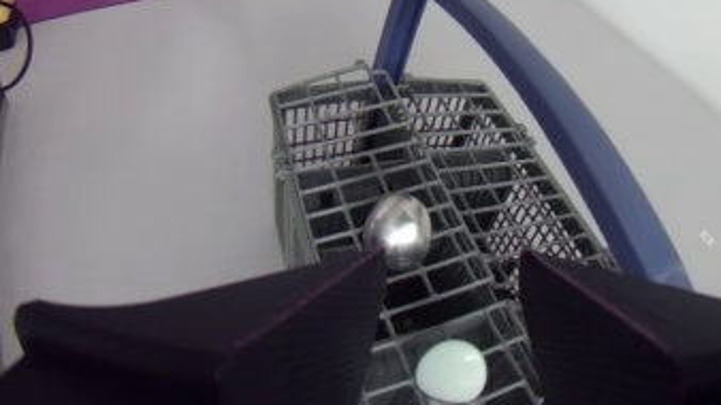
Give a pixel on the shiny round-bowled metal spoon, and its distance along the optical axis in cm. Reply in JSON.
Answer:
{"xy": [399, 227], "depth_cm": 20.2}

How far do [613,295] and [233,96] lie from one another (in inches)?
17.13

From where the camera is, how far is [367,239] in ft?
0.689

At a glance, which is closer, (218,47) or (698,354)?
(698,354)

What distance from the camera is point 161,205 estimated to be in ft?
1.191

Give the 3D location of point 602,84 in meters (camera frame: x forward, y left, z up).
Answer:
(0.577, -0.322, 0.155)

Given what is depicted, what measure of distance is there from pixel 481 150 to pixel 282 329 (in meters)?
0.222

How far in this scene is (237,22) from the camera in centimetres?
54.4

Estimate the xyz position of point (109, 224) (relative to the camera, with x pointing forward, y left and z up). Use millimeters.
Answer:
(343, 196, -23)

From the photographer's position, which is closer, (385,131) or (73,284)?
(385,131)

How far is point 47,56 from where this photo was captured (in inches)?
18.01

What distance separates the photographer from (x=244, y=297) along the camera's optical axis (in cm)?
8.7

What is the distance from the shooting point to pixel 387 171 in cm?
25.1

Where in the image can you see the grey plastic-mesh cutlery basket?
(476, 209)

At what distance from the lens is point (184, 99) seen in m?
0.443

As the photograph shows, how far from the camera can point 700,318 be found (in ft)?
0.182

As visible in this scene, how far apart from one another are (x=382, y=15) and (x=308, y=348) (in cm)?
58.3

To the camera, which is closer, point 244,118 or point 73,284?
point 73,284

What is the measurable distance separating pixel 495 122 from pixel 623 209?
0.188m
